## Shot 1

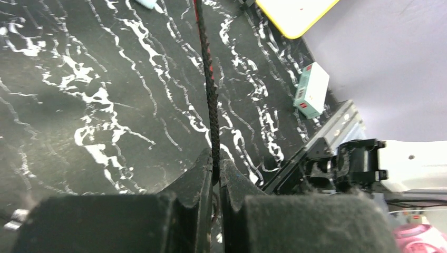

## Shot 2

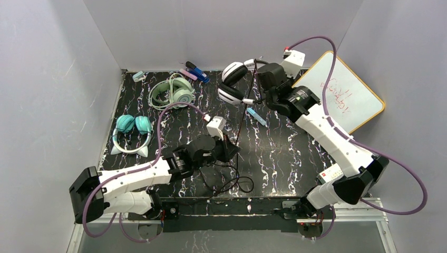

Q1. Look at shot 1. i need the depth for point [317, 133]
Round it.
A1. 0.51 m

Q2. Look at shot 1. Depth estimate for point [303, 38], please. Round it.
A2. 0.57 m

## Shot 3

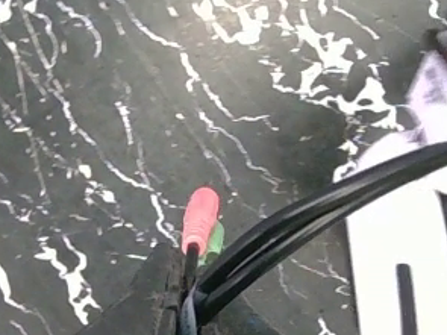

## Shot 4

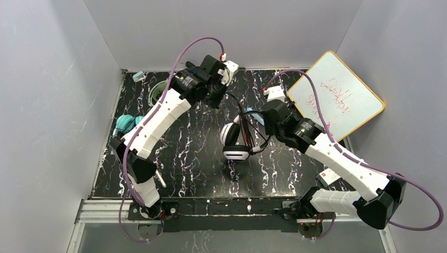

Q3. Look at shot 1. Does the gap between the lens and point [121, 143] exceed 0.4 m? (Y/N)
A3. N

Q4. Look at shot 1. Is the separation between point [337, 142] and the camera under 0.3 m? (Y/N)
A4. N

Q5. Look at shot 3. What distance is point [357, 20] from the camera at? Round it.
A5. 0.39 m

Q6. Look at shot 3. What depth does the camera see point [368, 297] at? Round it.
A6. 0.25 m

